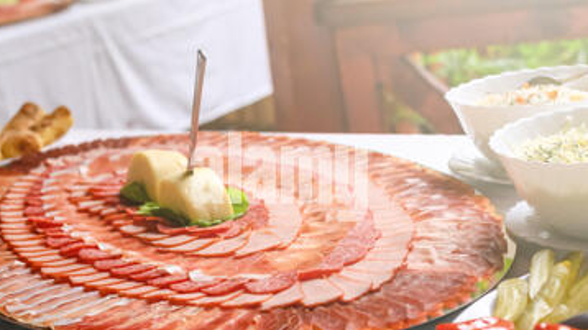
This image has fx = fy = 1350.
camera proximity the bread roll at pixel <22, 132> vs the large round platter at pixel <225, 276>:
large round platter
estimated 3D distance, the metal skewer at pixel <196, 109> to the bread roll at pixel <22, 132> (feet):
1.3
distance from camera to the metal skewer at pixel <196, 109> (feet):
4.1
